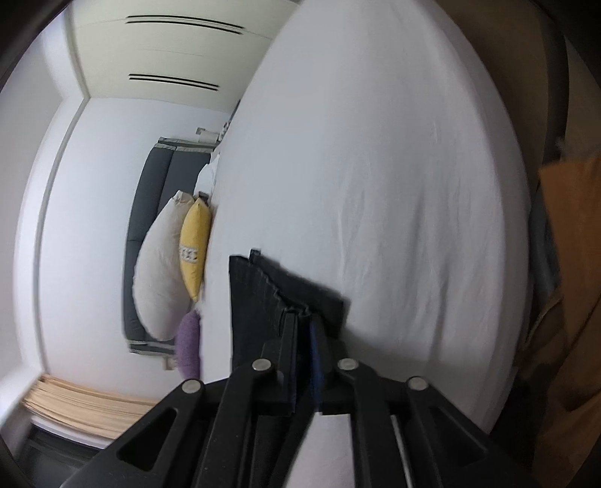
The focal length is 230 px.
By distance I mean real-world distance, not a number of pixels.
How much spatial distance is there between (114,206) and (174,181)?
0.57 m

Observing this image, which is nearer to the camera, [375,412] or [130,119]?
[375,412]

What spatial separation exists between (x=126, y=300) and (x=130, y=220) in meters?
0.65

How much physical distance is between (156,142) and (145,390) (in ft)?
7.37

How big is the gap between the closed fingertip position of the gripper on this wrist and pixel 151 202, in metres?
1.91

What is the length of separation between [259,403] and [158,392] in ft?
7.77

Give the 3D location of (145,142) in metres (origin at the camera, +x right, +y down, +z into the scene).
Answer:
(-1.326, -0.977, 1.471)

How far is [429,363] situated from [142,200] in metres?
2.01

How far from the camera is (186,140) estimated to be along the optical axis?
1.66m

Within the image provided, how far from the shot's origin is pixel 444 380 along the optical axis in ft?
0.29

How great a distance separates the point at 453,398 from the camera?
0.260 ft

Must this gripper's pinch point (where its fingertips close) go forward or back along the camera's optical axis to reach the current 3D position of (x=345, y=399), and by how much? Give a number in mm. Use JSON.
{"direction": "back", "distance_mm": 59}

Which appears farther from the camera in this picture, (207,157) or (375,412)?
(207,157)

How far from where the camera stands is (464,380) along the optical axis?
0.256 feet

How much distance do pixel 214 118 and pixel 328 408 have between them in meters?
2.32

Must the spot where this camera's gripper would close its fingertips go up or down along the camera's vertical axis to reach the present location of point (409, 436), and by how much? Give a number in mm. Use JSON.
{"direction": "down", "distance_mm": 24}

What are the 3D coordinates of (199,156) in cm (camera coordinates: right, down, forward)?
(-85.9, -85.0, 171.3)

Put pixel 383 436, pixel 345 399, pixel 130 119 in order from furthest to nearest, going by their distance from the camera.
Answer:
1. pixel 130 119
2. pixel 345 399
3. pixel 383 436

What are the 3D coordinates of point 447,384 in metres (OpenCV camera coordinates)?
(0.075, 0.066, 0.085)

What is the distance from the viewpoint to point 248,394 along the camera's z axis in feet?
0.22

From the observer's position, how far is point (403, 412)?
0.06 metres

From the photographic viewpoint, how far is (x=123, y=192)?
1.42 m

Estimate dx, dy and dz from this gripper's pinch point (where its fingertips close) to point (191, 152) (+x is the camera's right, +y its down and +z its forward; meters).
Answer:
(-0.930, -0.924, 1.545)

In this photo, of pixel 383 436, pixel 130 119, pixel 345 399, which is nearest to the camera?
pixel 383 436

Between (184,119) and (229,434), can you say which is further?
(184,119)

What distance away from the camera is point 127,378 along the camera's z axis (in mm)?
1432

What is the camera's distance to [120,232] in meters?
1.42
